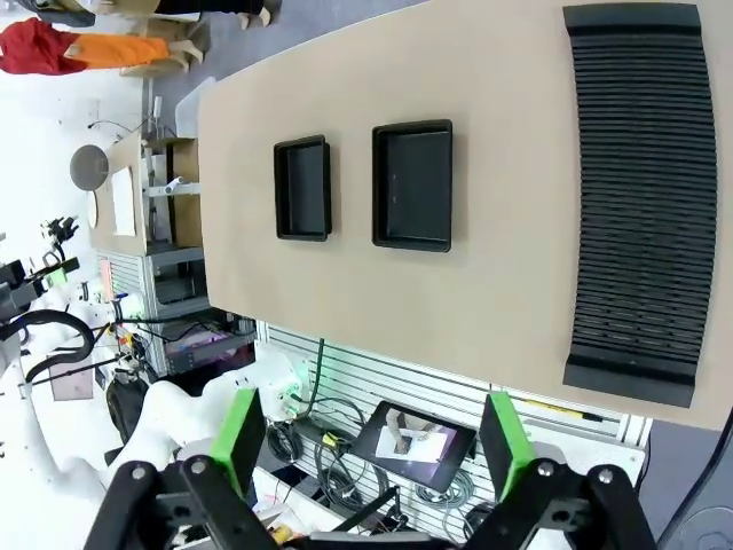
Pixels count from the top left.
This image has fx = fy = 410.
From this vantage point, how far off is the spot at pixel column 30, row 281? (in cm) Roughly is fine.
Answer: 49 cm
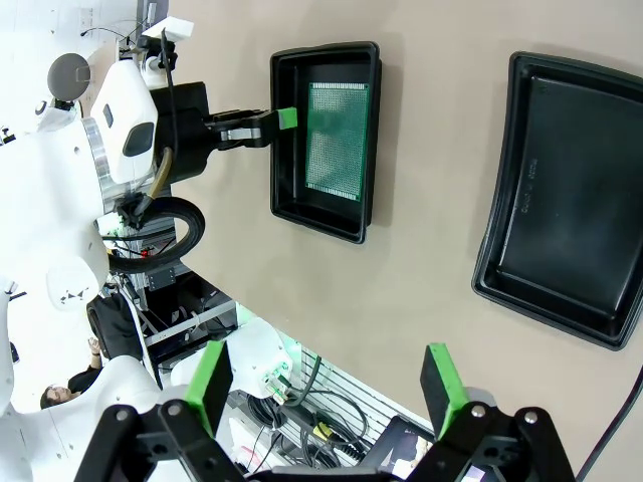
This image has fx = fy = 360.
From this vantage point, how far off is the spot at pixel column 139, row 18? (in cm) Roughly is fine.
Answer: 235 cm
